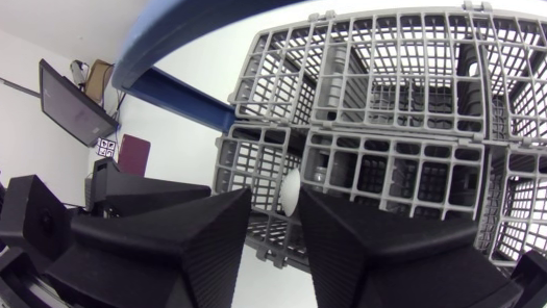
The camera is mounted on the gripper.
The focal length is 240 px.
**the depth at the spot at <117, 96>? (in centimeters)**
84.0 cm

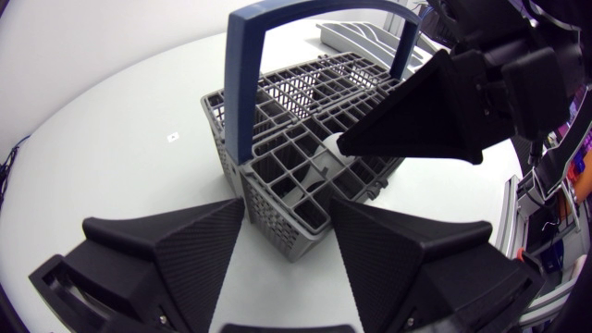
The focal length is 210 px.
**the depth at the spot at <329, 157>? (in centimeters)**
14.2 cm

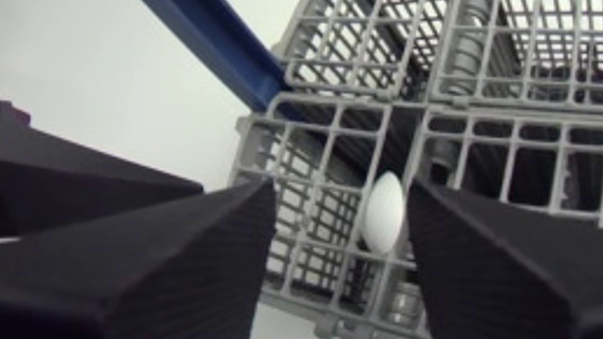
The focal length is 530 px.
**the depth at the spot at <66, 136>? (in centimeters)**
47.4 cm

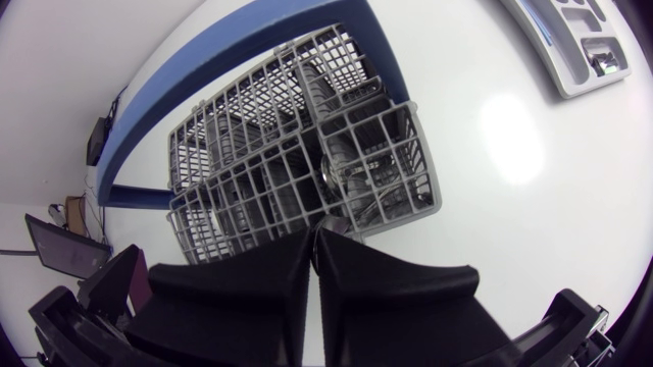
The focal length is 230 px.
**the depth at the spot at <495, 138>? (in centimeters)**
31.0 cm

